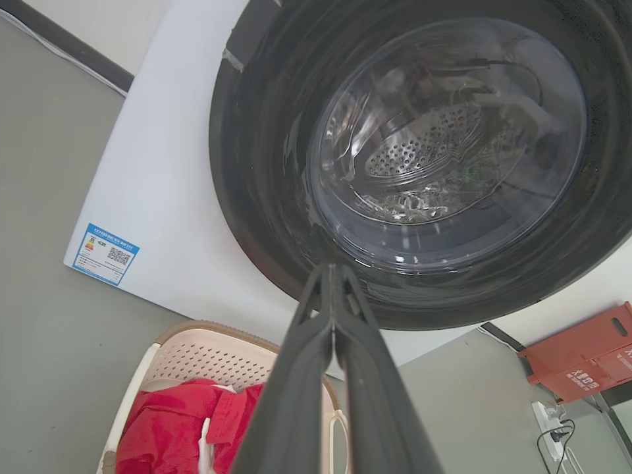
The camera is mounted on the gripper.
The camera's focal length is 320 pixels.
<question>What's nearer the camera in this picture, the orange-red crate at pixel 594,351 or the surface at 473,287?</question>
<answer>surface at 473,287</answer>
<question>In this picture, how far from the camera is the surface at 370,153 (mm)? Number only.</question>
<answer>375</answer>
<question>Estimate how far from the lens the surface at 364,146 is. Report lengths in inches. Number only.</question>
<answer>14.5</answer>
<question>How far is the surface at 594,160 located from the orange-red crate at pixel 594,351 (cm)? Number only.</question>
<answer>124.1</answer>
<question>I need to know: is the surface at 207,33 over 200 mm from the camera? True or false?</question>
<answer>True.</answer>
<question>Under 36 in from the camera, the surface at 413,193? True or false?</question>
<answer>True.</answer>
